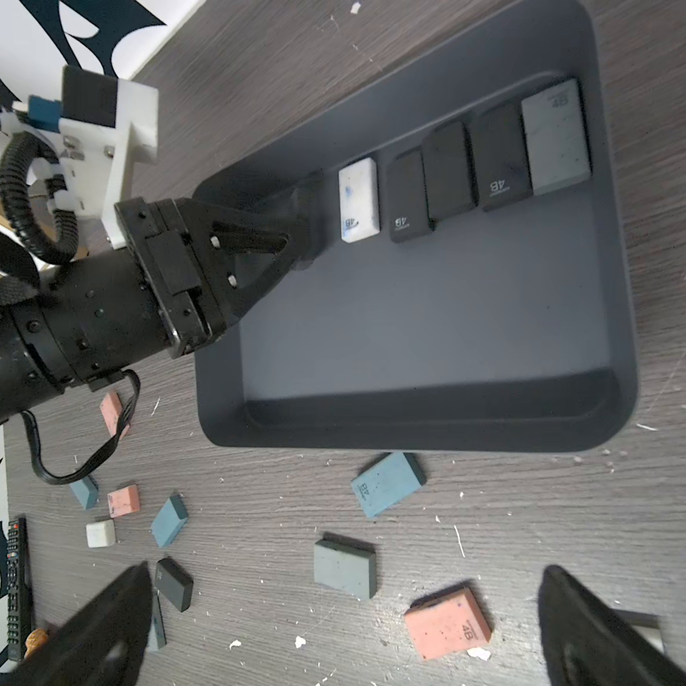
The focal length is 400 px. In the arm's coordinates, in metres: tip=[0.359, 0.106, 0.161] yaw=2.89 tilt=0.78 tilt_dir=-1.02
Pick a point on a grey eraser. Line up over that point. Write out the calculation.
Grey eraser: at (556, 137)
Going straight down, the gripper lands at: (514, 469)
Error right in the image ~ 0.025 m
Error up in the image ~ 0.156 m
Image right, in the arm's axes = (cos(yaw), sin(yaw)) = (cos(2.89), sin(2.89)) = (-0.969, 0.249)
Image up, in the arm's axes = (-sin(yaw), cos(yaw)) = (-0.249, -0.969)
Move = error right * image right + error up * image up = 0.025 * (-0.969, 0.249) + 0.156 * (-0.249, -0.969) = (-0.063, -0.145) m
New position = tip + move = (0.359, 0.106) + (-0.063, -0.145) = (0.296, -0.039) m
Length of the move = sqrt((-0.063)**2 + (-0.145)**2) = 0.158 m
Lined up before moving (within 0.02 m)? 0.158 >= 0.02, so no
